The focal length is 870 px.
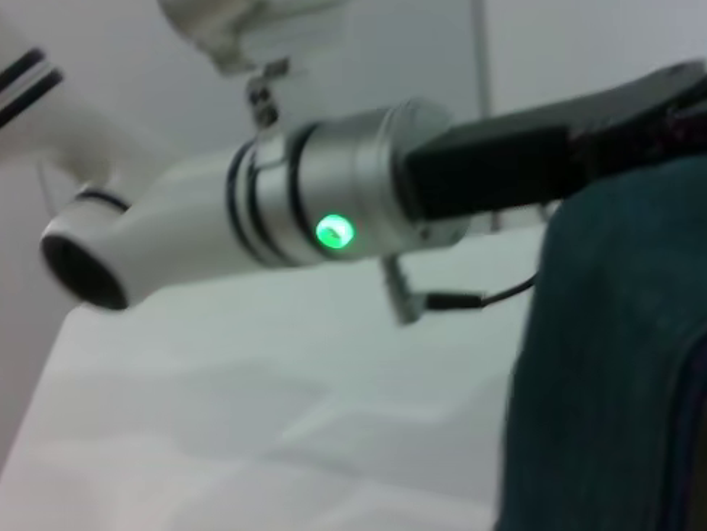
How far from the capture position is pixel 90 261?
1.342ft

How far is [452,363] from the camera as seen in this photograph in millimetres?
527

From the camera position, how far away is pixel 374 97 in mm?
1161

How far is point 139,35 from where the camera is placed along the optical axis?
43.98 inches

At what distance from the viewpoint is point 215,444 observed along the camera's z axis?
47.8cm

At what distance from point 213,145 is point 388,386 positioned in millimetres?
725

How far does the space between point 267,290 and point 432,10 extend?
60.9 centimetres

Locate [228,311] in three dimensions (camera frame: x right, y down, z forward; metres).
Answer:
(-0.091, 0.033, 0.640)

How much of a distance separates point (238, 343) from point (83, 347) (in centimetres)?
11.2

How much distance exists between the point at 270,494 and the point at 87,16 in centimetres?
84.8

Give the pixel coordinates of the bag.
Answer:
(629, 428)

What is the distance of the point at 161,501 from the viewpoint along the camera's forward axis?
0.438m

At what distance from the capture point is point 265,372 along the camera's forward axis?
1.796 ft

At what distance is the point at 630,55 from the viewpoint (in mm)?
819

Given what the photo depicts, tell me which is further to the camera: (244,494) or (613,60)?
(613,60)

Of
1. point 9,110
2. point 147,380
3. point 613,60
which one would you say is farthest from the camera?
point 613,60

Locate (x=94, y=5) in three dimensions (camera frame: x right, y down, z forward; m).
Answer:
(-0.317, -0.319, 1.104)

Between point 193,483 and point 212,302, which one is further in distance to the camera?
point 212,302
